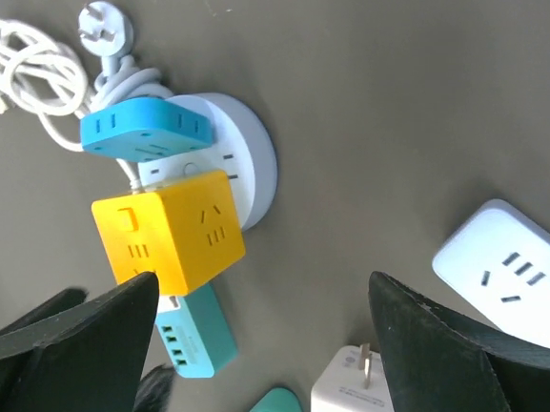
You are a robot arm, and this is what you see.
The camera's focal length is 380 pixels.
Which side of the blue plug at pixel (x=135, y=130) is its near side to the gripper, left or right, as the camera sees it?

Right.

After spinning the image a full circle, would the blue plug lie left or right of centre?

Left.

